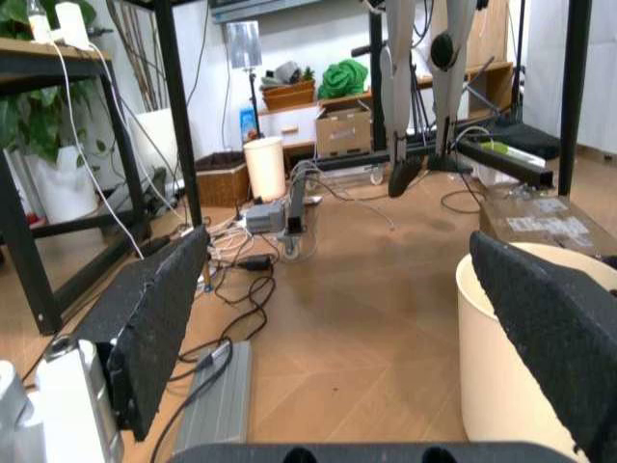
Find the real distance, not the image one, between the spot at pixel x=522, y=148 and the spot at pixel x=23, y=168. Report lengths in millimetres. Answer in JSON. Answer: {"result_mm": 3409}
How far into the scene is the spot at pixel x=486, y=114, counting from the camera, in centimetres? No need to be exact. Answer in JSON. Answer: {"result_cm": 224}
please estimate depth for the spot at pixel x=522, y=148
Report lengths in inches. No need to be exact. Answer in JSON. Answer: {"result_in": 69}
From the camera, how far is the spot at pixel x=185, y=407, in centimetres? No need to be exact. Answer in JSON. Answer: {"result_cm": 69}
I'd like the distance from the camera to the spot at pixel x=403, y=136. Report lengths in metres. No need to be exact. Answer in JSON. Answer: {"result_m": 1.12}
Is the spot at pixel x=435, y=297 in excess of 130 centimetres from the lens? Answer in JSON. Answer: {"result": false}
